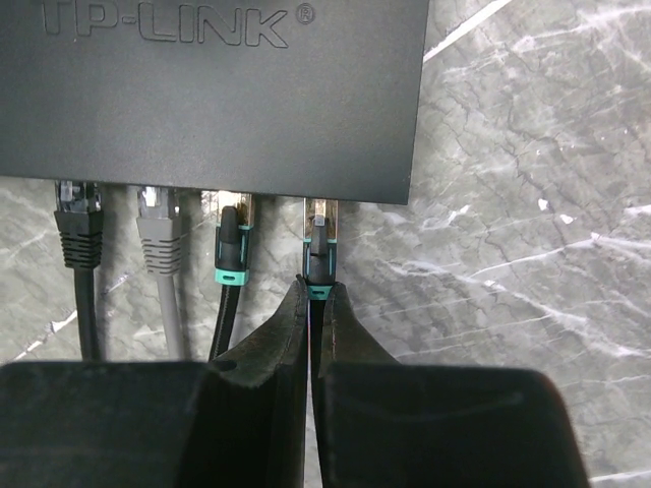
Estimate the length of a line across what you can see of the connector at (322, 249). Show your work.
Real size ~ 1.1 cm
Endpoints: (304, 249), (336, 249)
Apparent size = 336 - 304 = 32 px
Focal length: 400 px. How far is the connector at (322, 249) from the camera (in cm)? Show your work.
Distance from the camera = focal length * real size / apparent size = 400 * 1.1 / 32 = 13.8 cm
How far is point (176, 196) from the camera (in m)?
0.144
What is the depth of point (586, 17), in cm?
13.6
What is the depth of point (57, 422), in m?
0.031
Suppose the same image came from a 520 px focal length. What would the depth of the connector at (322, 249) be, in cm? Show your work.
Distance from the camera = focal length * real size / apparent size = 520 * 1.1 / 32 = 17.9 cm
